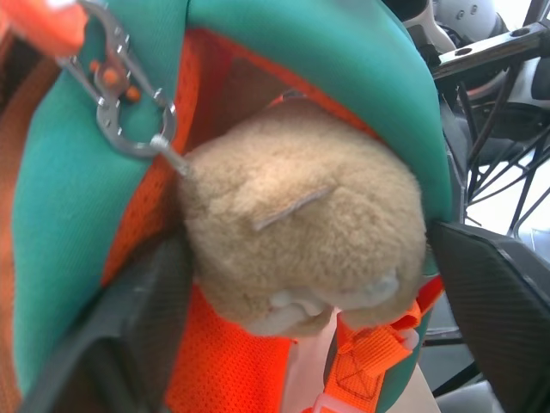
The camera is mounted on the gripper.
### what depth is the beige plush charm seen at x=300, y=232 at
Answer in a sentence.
The beige plush charm seen at x=300, y=232 lies at roughly 2.8 inches from the camera.

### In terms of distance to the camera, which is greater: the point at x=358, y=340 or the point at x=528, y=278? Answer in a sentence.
Comparing the point at x=528, y=278 and the point at x=358, y=340, the more distant object is the point at x=358, y=340.

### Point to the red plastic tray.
I can't answer that: there isn't a red plastic tray in the photo.

